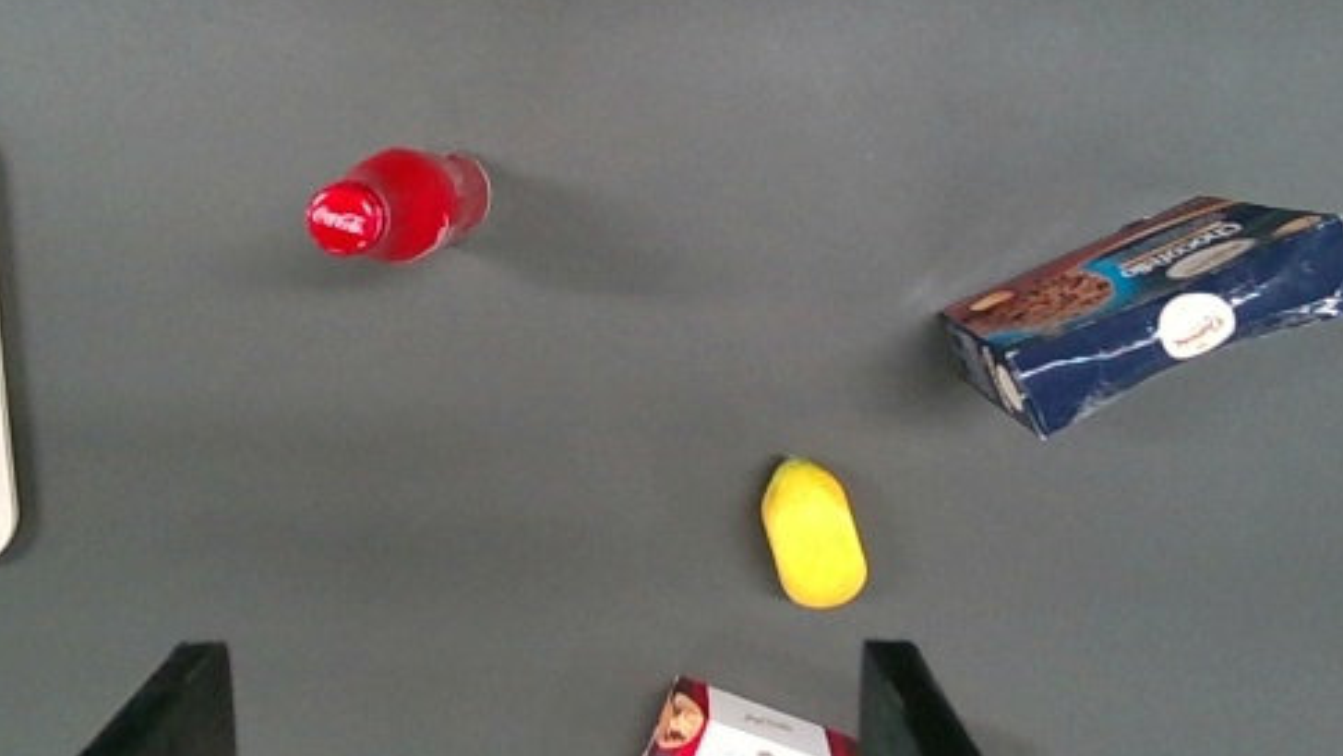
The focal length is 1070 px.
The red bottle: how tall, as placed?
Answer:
0.182 metres
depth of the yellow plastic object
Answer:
0.565 metres
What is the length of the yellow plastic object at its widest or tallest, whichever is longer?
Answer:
0.083 metres
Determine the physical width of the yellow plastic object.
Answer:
0.045 metres
